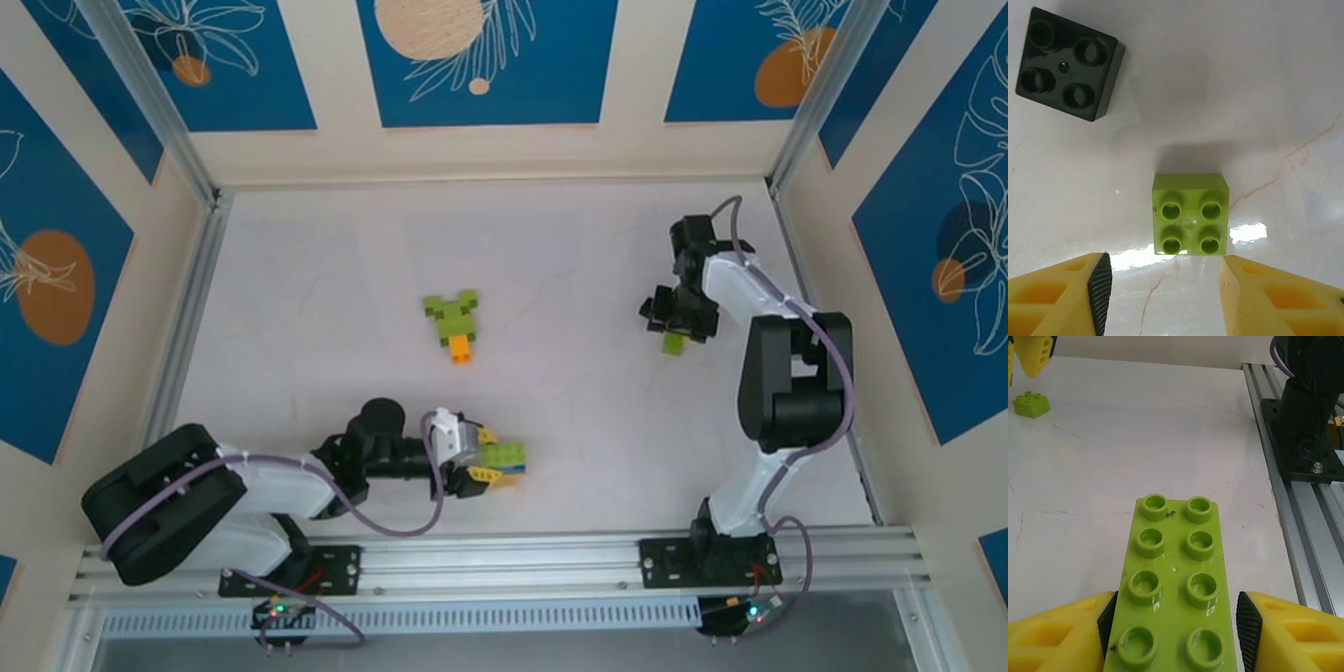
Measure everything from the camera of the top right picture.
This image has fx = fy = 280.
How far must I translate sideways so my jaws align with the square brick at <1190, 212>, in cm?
1 centimeter right
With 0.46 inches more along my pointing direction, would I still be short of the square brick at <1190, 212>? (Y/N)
Y
